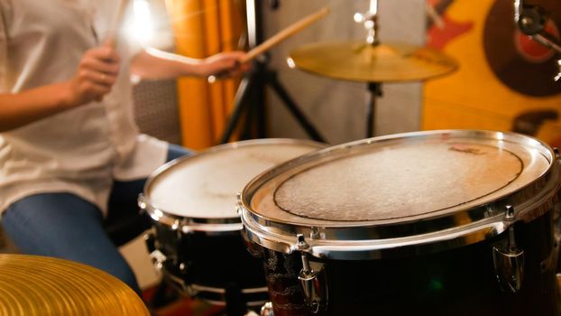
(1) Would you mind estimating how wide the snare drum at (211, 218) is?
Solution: 0.29 m or so.
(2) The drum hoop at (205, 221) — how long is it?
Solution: Estimated 0.33 m.
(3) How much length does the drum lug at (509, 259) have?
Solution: It measures roughly 0.12 m.
